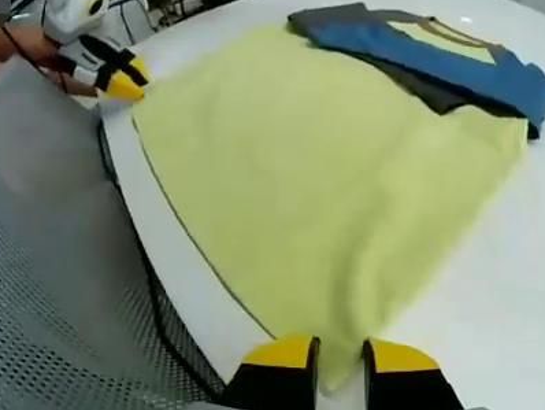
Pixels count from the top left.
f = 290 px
Which is closer to where the photo was taken from, the spot at [259, 158] or the spot at [306, 3]? Return JSON.
Answer: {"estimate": "spot at [259, 158]"}
depth check: the spot at [536, 128] vs the spot at [389, 324], which is farther
Return JSON.
Answer: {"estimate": "spot at [536, 128]"}
Please report the distance between the lens and the spot at [374, 273]. Give it in cm. Return JSON.
Answer: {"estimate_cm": 12.9}
Tell me how far it is between the spot at [438, 280] and the spot at [306, 3]. Give it in cm. Return JSON.
Answer: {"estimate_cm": 55.2}
Using depth, how far is the spot at [389, 324] from the spot at [374, 273]? Give it in cm. Return JSON.
Answer: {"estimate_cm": 2.6}
please estimate depth for the spot at [195, 25]
Give it in cm. Return JSON.
Answer: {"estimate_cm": 49.3}
